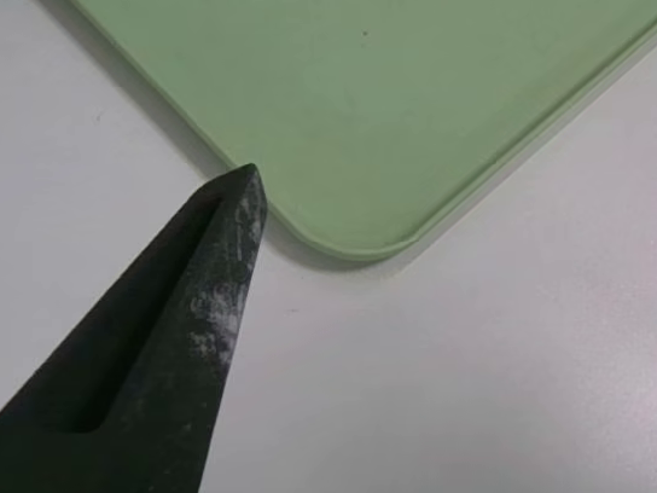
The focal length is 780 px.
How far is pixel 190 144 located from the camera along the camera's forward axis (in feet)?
1.044

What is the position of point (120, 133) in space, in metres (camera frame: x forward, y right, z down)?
(0.317, -0.077, -0.043)

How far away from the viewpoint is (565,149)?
333 millimetres

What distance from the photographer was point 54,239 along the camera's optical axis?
300 mm

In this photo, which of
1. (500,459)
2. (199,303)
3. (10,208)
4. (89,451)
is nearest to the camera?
(89,451)

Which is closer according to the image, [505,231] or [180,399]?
[180,399]

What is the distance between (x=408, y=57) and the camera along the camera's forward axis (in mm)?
341

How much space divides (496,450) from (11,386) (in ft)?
0.541

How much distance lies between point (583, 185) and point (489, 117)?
0.051 meters

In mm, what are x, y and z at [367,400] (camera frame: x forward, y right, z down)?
(286, 15, 55)

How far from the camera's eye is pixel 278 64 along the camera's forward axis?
333mm

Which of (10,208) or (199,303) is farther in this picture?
(10,208)

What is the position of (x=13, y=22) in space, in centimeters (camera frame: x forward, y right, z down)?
(33.1, -11.9, -8.8)

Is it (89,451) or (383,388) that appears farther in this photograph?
(383,388)

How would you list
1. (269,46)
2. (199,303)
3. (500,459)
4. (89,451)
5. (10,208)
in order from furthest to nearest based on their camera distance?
(269,46) → (10,208) → (500,459) → (199,303) → (89,451)

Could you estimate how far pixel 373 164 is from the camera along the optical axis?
319 millimetres

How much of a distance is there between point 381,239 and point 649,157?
0.436ft

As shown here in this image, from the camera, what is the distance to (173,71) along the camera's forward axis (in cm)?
32.7

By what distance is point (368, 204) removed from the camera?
31.3 centimetres

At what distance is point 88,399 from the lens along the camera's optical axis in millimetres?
84

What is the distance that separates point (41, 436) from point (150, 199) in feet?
0.774

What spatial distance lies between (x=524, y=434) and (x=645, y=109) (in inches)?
6.51

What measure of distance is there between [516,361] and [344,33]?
15.9cm
